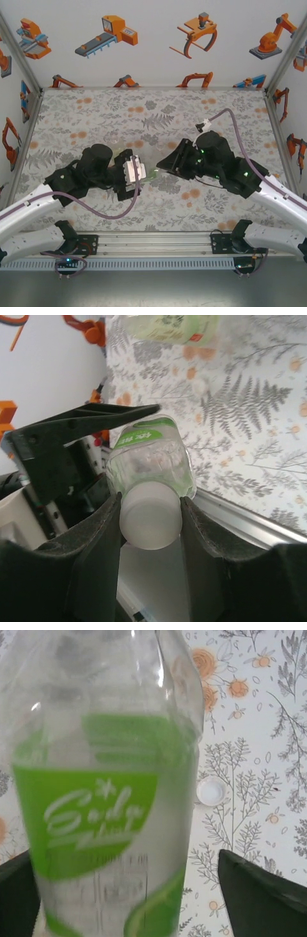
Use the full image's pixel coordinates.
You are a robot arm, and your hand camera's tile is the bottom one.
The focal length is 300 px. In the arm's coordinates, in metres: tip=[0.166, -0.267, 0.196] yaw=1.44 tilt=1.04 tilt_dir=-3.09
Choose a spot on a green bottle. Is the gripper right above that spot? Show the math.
Green bottle: at (104, 831)
Where the gripper would land: (130, 854)
Offset right in the image ≈ 0.007 m, after correcting for the viewing angle (in raw pixels, the point is left of the landing spot)
Offset up in the image ≈ 0.007 m
Image right, in the arm's axes = (cos(yaw), sin(yaw)) = (cos(1.44), sin(1.44)) = (0.130, 0.991)
Image up, in the arm's axes = (-sin(yaw), cos(yaw)) = (-0.991, 0.130)
Move = offset right × image right + offset up × image up = 0.007 × (0.130, 0.991) + 0.007 × (-0.991, 0.130) = (-0.006, 0.008) m
Goal = tip + move = (0.166, -0.267) + (-0.006, 0.008) = (0.160, -0.259) m
Distance to move = √((-0.006)² + 0.008²) = 0.010 m
Lined up (within 0.02 m)? 0.010 < 0.02, so yes
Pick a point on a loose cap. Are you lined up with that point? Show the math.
Loose cap: at (212, 790)
Where the gripper would land: (130, 854)
Offset right in the image ≈ 0.032 m
Offset up in the image ≈ 0.071 m
Image right, in the arm's axes = (cos(yaw), sin(yaw)) = (cos(1.44), sin(1.44)) = (0.130, 0.991)
Image up, in the arm's axes = (-sin(yaw), cos(yaw)) = (-0.991, 0.130)
Move = offset right × image right + offset up × image up = 0.032 × (0.130, 0.991) + 0.071 × (-0.991, 0.130) = (-0.066, 0.041) m
Goal = tip + move = (0.166, -0.267) + (-0.066, 0.041) = (0.100, -0.226) m
Distance to move = √((-0.066)² + 0.041²) = 0.078 m
Lined up (within 0.02 m)? 0.078 ≥ 0.02, so no
